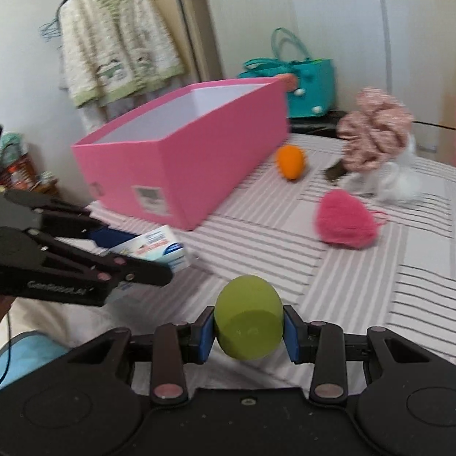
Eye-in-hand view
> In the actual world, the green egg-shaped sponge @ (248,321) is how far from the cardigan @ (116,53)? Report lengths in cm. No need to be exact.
The distance is about 127 cm.
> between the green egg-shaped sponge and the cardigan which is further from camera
It would be the cardigan.
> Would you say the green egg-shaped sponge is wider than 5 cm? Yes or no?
no
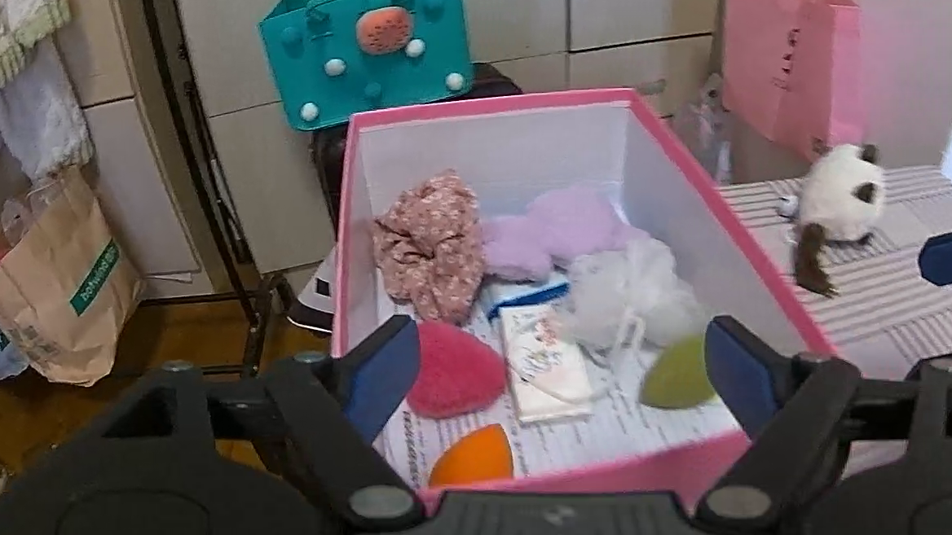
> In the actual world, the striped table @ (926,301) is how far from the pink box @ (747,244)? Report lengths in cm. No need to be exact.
The distance is about 22 cm.
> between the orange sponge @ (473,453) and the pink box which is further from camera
It would be the pink box.
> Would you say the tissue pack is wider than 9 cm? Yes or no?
no
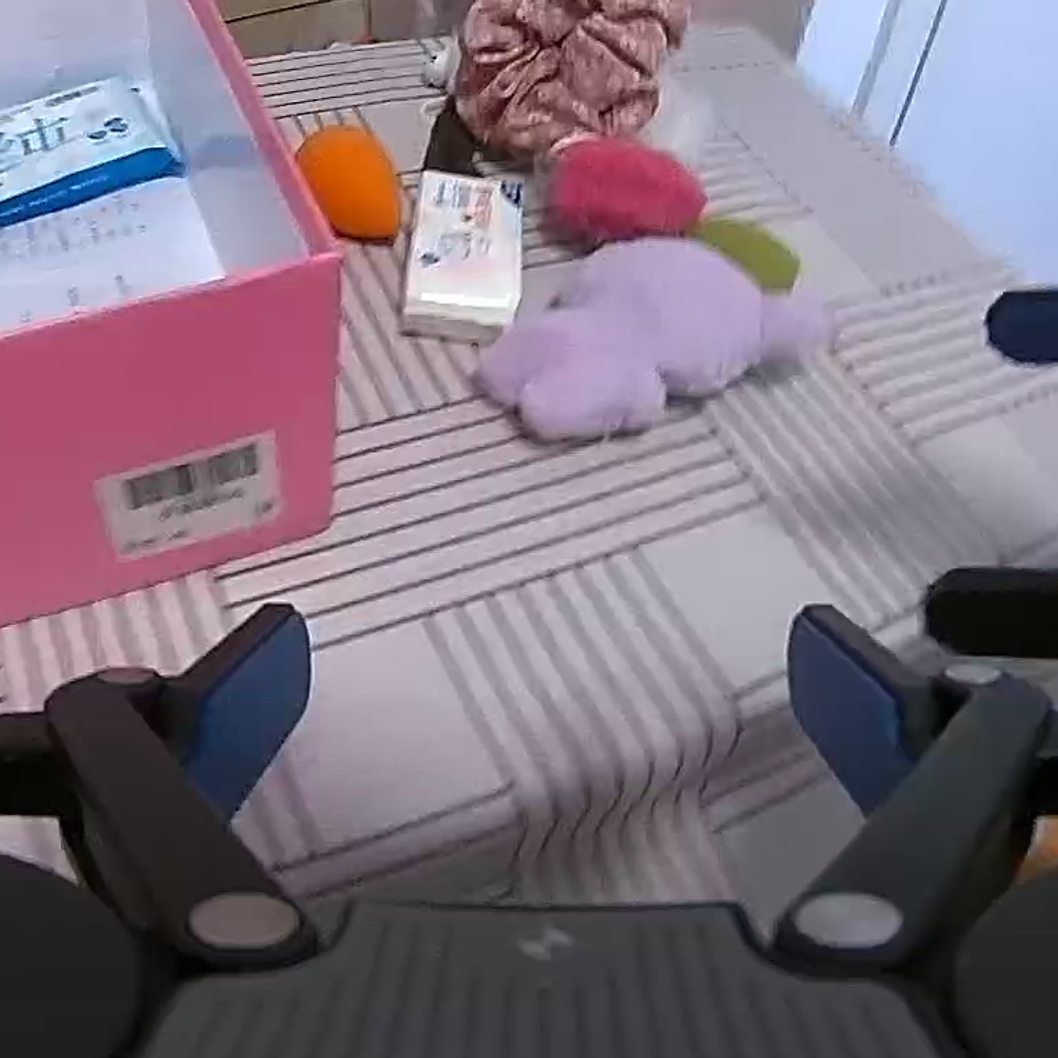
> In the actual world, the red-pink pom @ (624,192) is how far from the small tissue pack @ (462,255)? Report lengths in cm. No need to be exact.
The distance is about 7 cm.
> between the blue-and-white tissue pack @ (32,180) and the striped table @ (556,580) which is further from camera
It would be the blue-and-white tissue pack.
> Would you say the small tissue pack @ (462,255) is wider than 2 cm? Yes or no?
yes
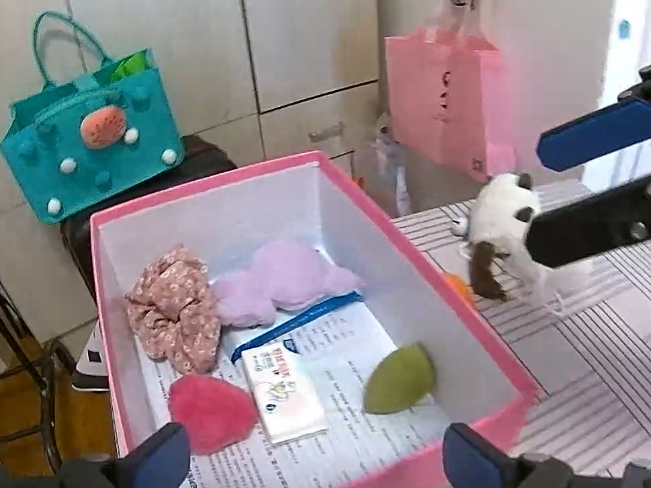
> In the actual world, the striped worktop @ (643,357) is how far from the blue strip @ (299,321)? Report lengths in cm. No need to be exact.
The distance is about 31 cm.
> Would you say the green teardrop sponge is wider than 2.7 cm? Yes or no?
yes
